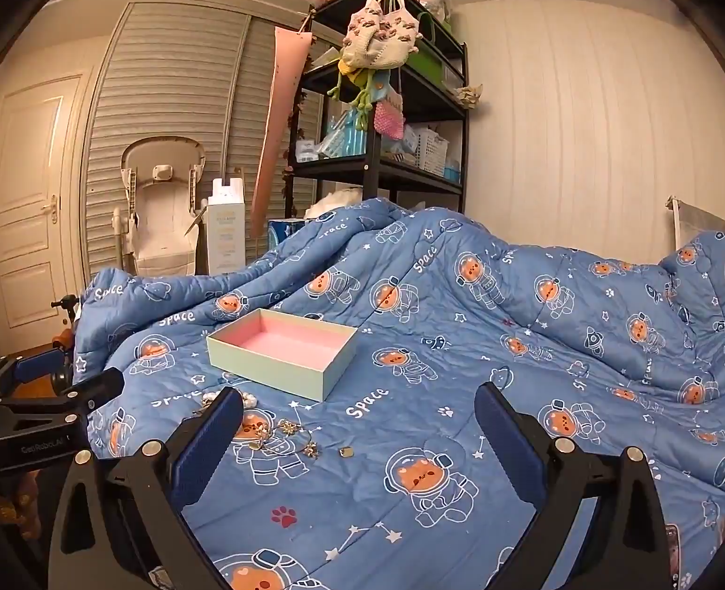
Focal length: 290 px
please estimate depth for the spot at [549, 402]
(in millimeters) Roughly 341 millimeters from the viewpoint.
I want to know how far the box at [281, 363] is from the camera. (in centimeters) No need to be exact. I'd estimate 35 centimeters.
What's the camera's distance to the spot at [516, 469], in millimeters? It's about 69 millimeters away.
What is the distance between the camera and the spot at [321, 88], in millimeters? I'd say 1109 millimeters.
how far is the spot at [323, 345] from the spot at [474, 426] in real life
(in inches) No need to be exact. Roughly 11 inches.
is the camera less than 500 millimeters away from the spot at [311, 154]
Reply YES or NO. NO
